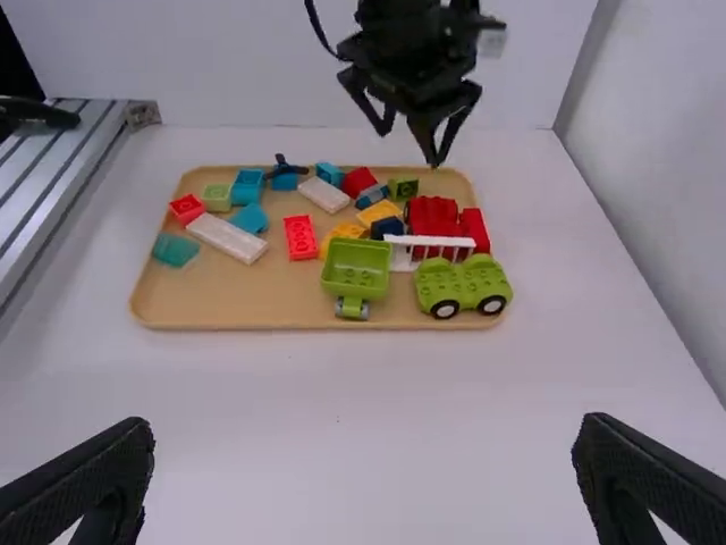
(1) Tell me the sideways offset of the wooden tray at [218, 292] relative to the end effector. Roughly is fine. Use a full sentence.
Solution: In the left-right direction, the wooden tray at [218, 292] is displaced from the claw by 15 centimeters to the left.
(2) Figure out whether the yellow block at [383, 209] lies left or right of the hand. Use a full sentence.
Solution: Relative to my fingers, the yellow block at [383, 209] is on my right.
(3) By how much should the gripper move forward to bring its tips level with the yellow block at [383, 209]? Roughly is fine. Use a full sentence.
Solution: The forward distance from the fingertips along the gripper's axis to the yellow block at [383, 209] is 44 centimeters.
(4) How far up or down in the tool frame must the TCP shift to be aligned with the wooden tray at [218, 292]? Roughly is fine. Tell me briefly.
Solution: Move the gripper 14 centimeters down.
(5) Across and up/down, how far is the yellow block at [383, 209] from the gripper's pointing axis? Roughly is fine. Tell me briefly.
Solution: It's 2 centimeters to the right and 8 centimeters down.
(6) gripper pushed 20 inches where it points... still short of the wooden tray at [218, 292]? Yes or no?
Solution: No.
